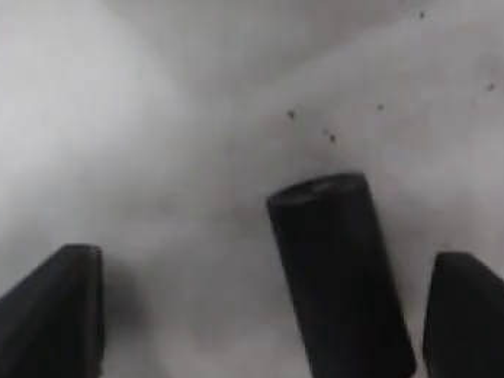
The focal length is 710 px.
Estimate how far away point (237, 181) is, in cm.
13.7
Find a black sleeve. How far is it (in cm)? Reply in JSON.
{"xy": [342, 288], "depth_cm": 11.9}
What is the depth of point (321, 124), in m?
0.14
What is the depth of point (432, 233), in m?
0.14
